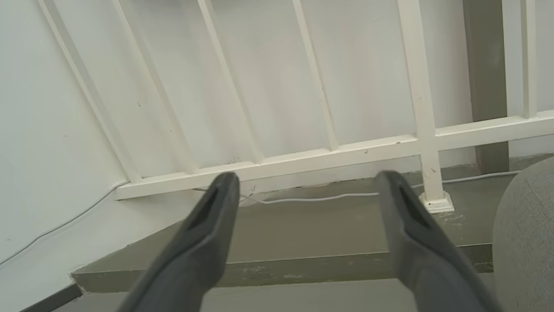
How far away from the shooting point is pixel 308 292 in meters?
0.76

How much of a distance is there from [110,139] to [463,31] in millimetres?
927

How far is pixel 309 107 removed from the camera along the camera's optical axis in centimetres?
100.3

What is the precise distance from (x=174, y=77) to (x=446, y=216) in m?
0.80

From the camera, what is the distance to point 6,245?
90.8cm

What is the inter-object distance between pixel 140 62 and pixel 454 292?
33.28 inches

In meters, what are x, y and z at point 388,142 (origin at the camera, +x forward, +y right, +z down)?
(0.744, 0.241, -0.028)

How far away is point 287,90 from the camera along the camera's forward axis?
3.286 ft

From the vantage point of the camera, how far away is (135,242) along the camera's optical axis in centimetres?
106.0

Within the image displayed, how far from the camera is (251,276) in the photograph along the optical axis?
2.686ft

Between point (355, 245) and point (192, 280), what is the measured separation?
0.71 m

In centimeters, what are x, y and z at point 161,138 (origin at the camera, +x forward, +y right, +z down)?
(102.1, -32.8, -4.8)

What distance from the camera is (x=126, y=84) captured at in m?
0.95

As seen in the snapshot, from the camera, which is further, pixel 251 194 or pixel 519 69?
pixel 251 194

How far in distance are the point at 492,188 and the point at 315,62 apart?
1.628 ft

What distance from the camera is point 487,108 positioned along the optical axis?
0.82 m

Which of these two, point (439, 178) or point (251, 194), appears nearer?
point (439, 178)

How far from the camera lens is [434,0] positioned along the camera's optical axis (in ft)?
2.71

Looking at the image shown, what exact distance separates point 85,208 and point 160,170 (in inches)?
8.48

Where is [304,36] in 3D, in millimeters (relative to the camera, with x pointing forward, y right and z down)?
(694, 56, -237)
